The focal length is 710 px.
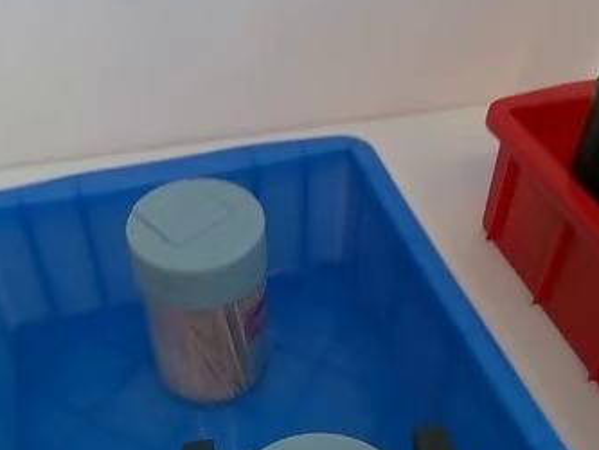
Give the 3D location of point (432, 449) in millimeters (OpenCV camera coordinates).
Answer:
(32, 54, 171)

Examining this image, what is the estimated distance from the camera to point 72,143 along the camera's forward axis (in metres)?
0.401

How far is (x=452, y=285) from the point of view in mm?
246

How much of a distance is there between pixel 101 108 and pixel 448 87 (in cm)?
21.5

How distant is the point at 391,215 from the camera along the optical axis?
0.275 meters

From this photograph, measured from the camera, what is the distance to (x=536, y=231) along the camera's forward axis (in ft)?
1.070

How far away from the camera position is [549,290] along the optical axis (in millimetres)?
325

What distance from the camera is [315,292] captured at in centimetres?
33.1

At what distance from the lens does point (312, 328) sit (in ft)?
1.031

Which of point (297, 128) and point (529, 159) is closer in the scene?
point (529, 159)

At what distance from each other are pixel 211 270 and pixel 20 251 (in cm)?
9.8

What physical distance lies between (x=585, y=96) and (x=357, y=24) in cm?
13.1

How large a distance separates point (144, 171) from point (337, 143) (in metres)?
0.082

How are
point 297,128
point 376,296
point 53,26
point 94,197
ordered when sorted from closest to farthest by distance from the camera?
1. point 94,197
2. point 376,296
3. point 53,26
4. point 297,128

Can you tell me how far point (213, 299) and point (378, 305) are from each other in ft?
0.294

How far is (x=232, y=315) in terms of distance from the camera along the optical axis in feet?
0.812

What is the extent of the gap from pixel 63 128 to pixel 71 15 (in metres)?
0.067

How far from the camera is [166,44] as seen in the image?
14.87 inches

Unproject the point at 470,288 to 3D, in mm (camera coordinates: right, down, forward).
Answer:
(82, 31, 344)

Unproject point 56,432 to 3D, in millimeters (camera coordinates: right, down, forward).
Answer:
(-94, 80, 271)

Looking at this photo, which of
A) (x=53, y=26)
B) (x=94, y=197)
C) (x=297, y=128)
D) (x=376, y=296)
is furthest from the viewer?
(x=297, y=128)

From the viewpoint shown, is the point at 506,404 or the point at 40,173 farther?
the point at 40,173
